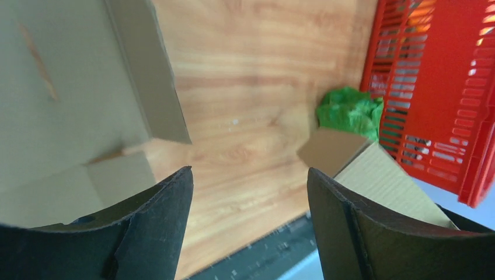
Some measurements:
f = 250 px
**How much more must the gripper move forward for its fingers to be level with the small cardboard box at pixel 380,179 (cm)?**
3.9 cm.

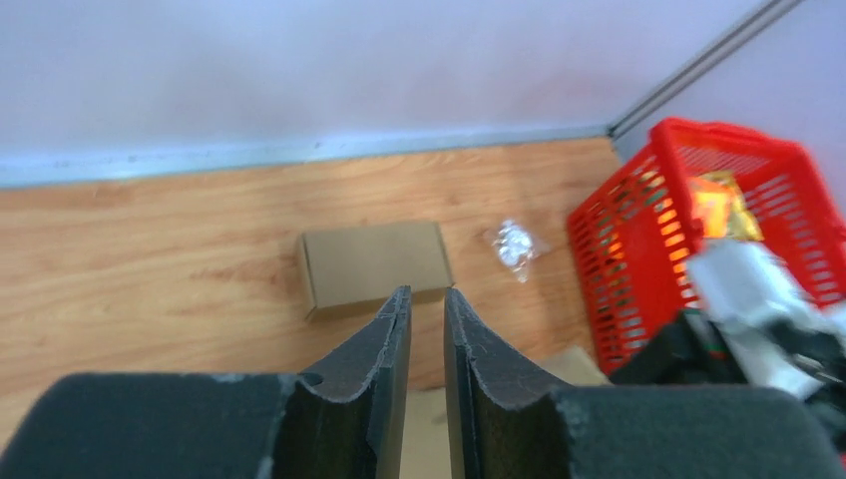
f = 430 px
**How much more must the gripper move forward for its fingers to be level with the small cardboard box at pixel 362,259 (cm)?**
23.0 cm.

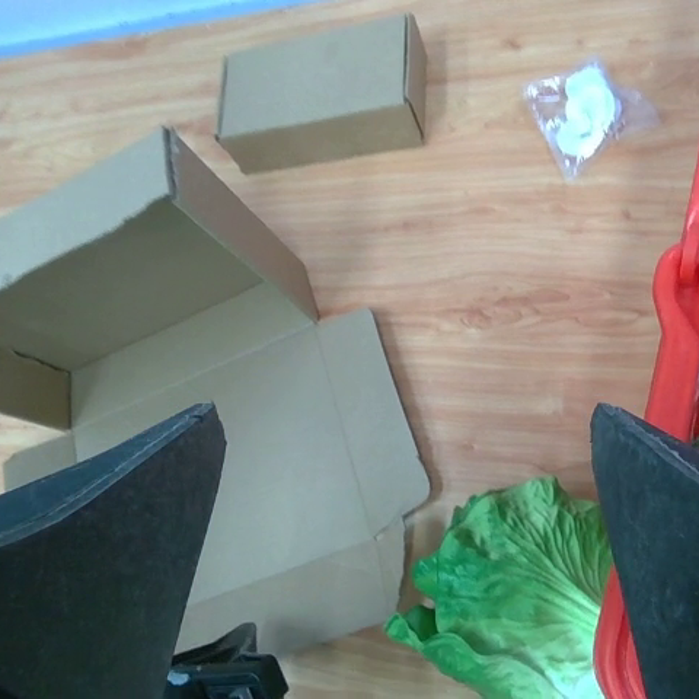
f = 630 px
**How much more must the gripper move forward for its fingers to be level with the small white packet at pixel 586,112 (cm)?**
36.6 cm.

